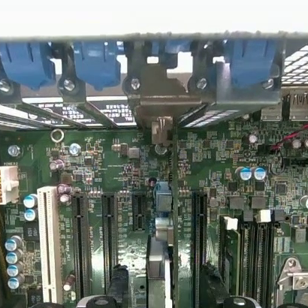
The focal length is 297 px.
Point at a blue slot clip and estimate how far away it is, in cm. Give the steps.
Location: (95, 59)
Edges: (75, 65), (120, 63)
Size in the image = sqrt((120 - 75)^2 + (65 - 63)^2) = 45 px
Real size ≈ 1.2 cm
Distance from the camera = focal length * real size / size in the image = 297 * 1.2 / 45 = 7.9 cm
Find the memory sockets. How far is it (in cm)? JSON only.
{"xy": [257, 254], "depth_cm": 20.6}
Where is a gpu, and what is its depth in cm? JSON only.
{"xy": [162, 262], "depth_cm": 14.2}
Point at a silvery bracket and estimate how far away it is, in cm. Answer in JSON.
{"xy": [159, 104], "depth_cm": 9.3}
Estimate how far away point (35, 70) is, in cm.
7.9
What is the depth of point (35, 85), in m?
0.084
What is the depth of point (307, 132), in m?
0.198
